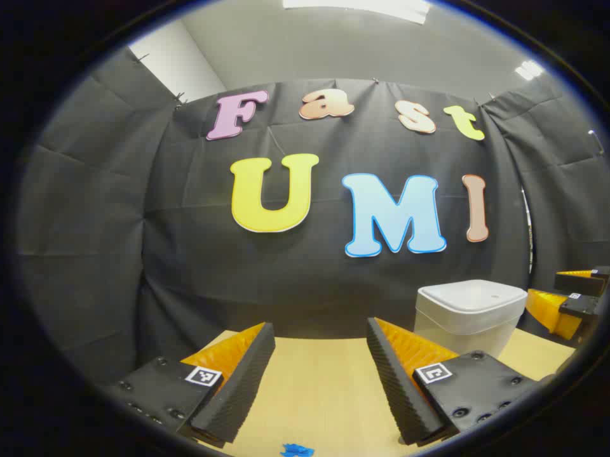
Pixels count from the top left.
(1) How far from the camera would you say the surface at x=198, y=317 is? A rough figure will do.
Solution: Roughly 28 inches.
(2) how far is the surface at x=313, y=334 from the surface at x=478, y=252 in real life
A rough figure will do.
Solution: 33 inches
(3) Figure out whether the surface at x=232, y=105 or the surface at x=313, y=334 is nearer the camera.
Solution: The surface at x=313, y=334 is nearer the lens.
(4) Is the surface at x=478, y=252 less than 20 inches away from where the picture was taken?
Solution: Nope.
